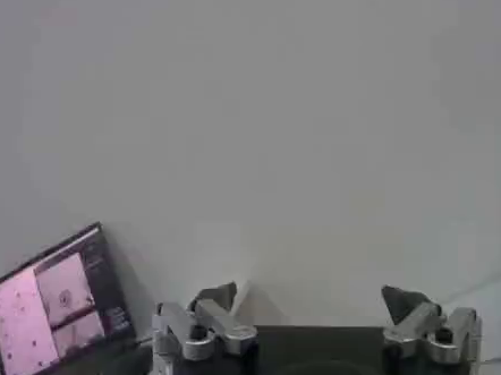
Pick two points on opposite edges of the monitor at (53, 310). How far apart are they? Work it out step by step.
Physical size ≈ 24.3 cm
Opposite edges: (31, 260), (75, 357)
Apparent size = sqrt((75 - 31)^2 + (357 - 260)^2) = 107 px
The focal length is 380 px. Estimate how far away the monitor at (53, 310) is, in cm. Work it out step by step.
Depth = focal length * physical size / apparent size = 380 * 24.3 / 107 = 86.3 cm
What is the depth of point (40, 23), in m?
0.74
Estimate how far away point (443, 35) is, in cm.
61.1
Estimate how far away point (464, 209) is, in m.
0.67
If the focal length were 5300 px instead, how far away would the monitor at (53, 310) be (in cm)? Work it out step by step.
Depth = focal length * physical size / apparent size = 5300 * 24.3 / 107 = 1203.6 cm
